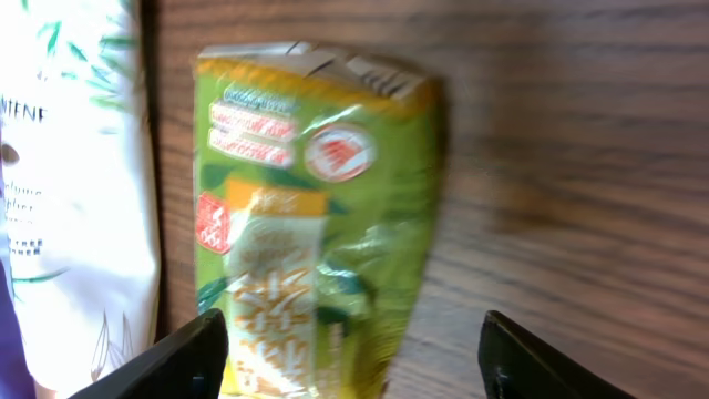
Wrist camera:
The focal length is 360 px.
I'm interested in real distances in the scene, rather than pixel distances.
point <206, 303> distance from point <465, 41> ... 10.7cm.
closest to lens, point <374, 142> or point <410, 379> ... Point <374, 142>.
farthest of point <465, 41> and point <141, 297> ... Point <141, 297>.
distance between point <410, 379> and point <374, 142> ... 11.1cm.
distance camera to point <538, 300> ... 11.8cm.
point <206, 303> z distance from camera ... 10.7cm.
